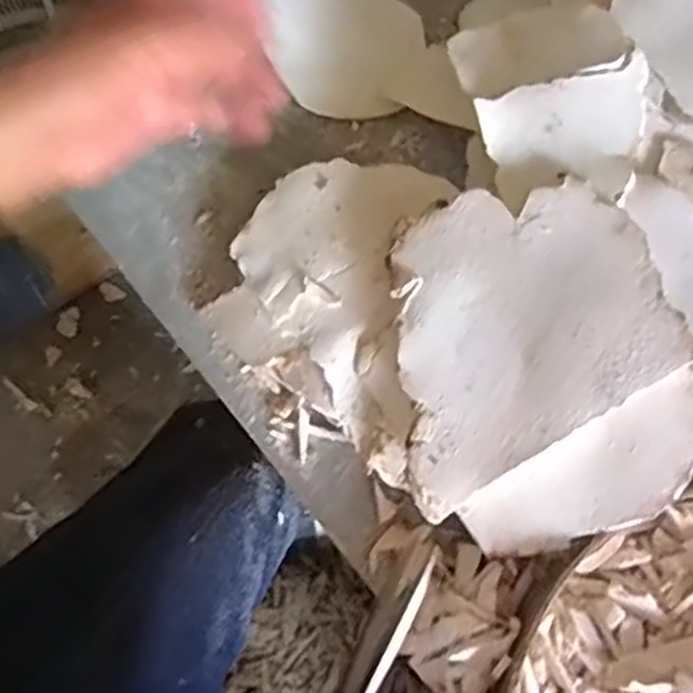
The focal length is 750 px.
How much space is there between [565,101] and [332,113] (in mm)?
170

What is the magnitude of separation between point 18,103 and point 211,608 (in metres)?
0.360

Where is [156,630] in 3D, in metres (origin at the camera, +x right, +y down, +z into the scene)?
(-0.113, 0.168, 0.492)

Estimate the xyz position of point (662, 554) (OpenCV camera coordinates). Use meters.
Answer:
(0.170, 0.110, 0.413)

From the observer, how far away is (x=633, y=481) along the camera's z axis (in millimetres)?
396

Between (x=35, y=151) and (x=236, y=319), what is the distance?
18.3 cm

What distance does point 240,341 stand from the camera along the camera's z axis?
1.488 feet

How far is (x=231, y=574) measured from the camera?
21.43 inches

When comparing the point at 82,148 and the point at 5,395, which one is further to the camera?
the point at 5,395

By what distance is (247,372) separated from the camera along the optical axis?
46.5cm

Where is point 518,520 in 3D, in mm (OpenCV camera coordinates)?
(91, 89, 407)

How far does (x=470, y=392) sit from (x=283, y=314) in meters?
0.121

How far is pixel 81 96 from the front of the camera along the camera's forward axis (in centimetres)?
29.8

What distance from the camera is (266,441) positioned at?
1.490ft

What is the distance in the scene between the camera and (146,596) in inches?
19.86

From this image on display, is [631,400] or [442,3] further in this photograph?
[442,3]

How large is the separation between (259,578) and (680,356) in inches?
12.91

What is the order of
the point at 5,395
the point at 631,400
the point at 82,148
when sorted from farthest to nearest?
1. the point at 5,395
2. the point at 631,400
3. the point at 82,148

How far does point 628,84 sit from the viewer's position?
0.454m

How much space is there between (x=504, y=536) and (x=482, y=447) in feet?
0.153

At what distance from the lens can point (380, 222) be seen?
0.462 m

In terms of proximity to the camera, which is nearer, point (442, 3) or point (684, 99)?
point (684, 99)

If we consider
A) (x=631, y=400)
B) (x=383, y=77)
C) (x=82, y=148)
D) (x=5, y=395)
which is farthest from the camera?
(x=5, y=395)
